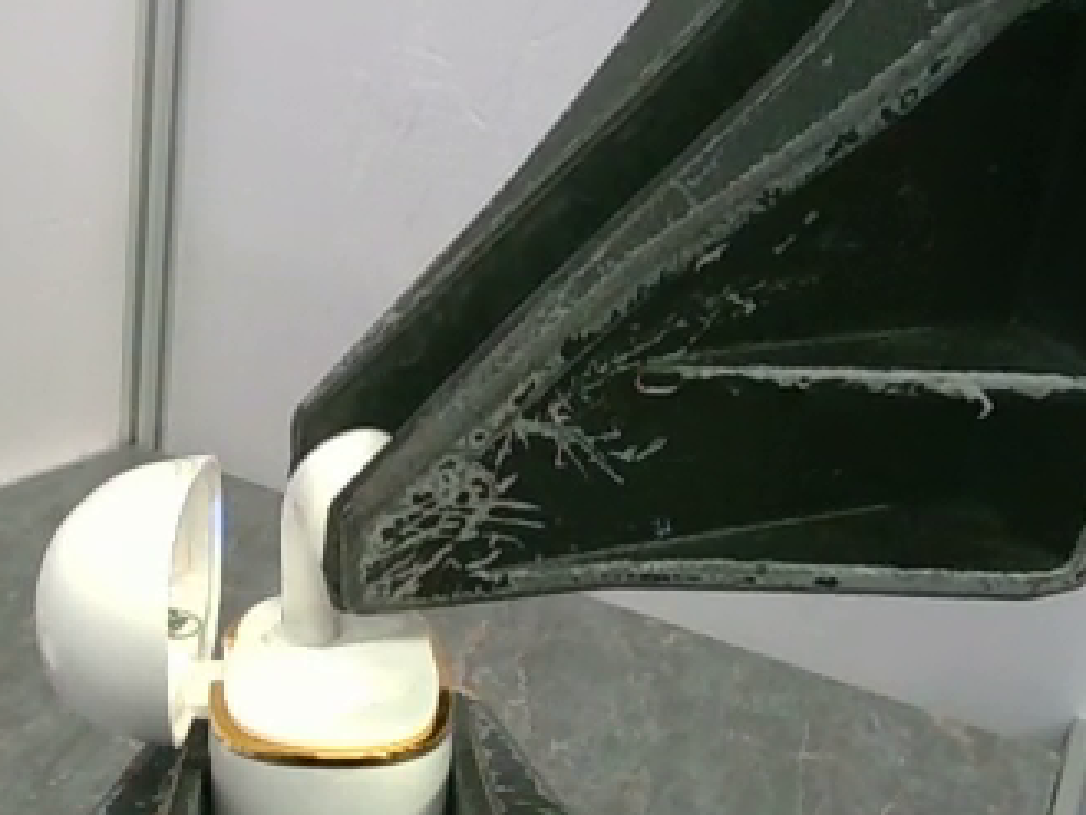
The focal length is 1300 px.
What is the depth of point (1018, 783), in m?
0.711
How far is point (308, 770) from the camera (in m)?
0.122
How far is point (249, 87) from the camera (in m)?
0.954
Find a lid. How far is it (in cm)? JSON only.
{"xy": [130, 575], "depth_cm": 13.0}
